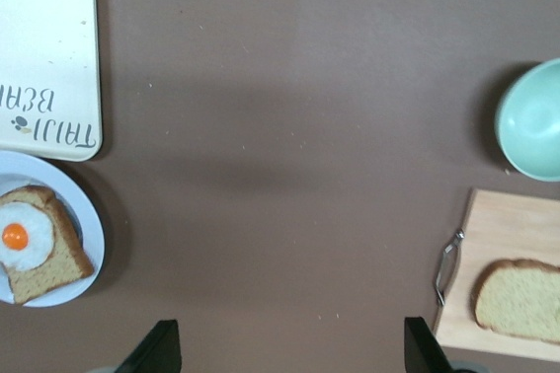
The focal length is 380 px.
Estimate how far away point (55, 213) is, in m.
0.483
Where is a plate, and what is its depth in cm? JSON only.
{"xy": [21, 169], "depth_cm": 47.1}
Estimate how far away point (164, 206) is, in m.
0.512
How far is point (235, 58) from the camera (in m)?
0.456
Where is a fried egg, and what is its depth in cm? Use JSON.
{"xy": [27, 243], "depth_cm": 48.3}
